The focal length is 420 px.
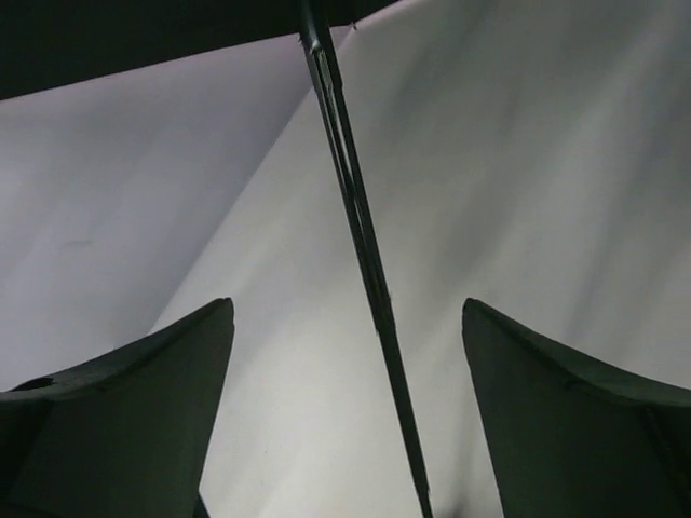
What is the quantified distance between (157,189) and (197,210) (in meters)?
0.059

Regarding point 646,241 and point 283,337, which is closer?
point 646,241

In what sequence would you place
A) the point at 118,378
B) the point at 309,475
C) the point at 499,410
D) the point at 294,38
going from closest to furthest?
the point at 118,378 < the point at 499,410 < the point at 309,475 < the point at 294,38

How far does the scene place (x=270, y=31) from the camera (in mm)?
531

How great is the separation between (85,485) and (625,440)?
0.269ft

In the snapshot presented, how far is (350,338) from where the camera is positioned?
1.156 feet

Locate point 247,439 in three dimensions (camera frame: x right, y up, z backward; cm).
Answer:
(-9.3, -16.0, -37.8)

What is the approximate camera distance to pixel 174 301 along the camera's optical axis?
21.49 inches

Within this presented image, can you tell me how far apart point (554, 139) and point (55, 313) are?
0.586 meters

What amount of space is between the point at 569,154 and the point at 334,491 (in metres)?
0.296

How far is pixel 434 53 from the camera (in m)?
0.426

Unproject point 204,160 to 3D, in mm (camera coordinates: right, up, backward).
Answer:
(-191, 133, -552)

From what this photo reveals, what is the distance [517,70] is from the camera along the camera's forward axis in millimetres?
353

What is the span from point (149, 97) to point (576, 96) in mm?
442

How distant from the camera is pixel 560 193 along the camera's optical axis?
28.9cm

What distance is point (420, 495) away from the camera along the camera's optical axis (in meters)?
0.262

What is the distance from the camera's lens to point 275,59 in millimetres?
551

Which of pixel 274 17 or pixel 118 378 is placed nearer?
pixel 118 378

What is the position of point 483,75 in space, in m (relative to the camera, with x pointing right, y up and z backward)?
(0.118, 0.167, -0.374)

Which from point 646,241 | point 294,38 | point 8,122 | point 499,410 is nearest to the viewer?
point 499,410

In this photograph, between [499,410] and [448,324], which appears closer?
[499,410]

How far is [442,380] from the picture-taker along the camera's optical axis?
0.290m

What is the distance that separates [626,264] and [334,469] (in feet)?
0.797
